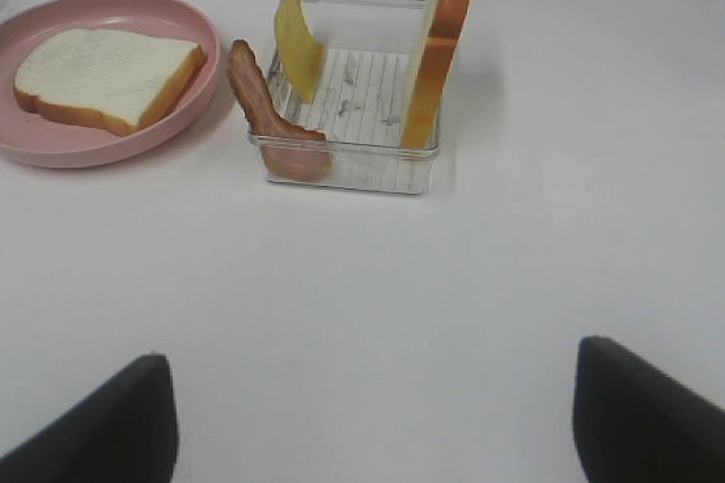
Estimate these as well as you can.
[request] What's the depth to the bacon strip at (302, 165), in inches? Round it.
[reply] 18 in
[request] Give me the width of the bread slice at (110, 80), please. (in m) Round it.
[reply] 0.13 m
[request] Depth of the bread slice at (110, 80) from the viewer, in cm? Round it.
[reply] 51 cm
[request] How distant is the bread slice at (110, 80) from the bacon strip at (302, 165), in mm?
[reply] 176 mm
